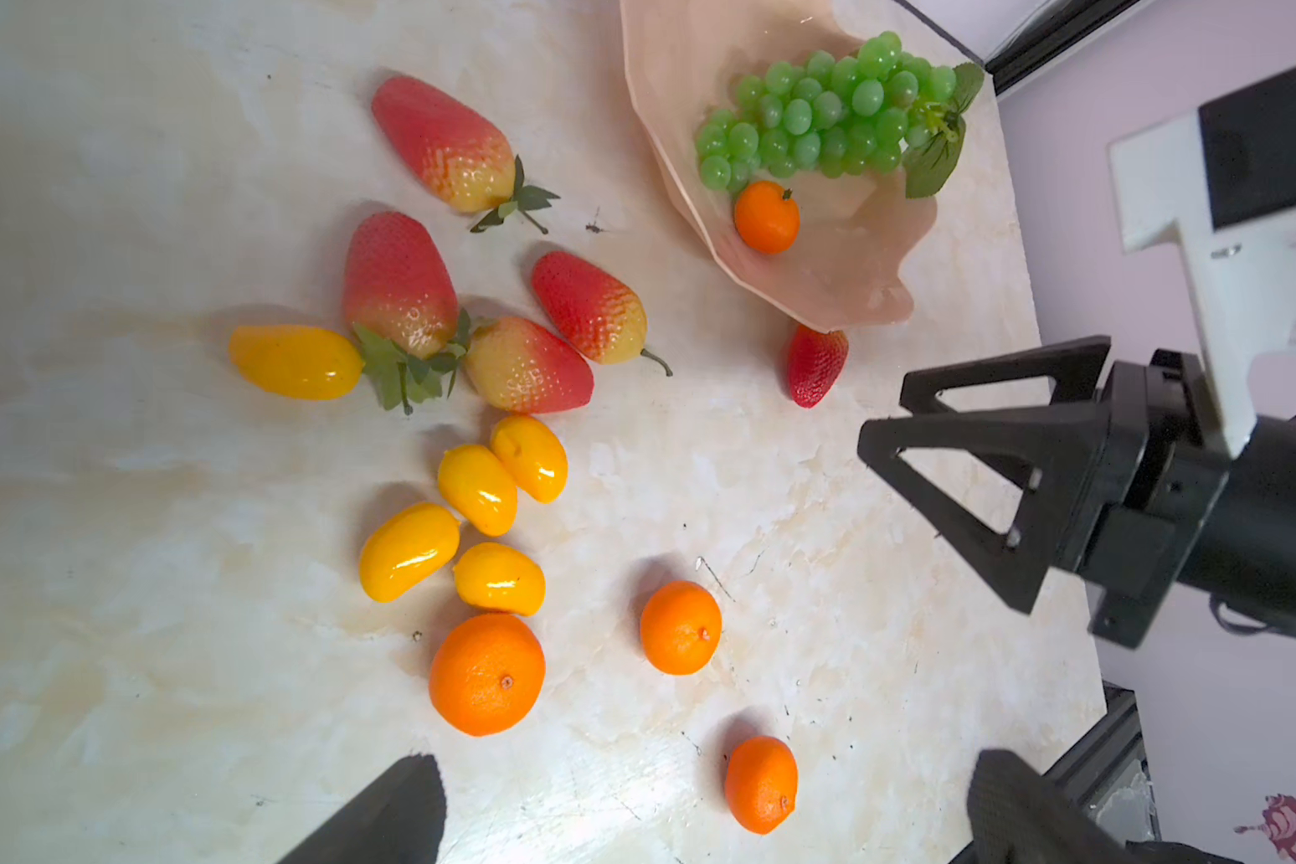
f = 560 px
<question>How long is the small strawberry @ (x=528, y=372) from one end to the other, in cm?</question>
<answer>5.7 cm end to end.</answer>
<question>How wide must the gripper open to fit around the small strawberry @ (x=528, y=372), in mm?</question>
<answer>Best guess: 36 mm.</answer>
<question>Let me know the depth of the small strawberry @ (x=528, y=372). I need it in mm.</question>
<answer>Roughly 236 mm from the viewpoint.</answer>
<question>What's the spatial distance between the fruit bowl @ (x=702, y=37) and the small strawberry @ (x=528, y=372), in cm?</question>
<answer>Roughly 25.1 cm in a straight line.</answer>
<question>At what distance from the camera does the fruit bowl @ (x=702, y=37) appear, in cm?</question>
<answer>Close to 34.7 cm.</answer>
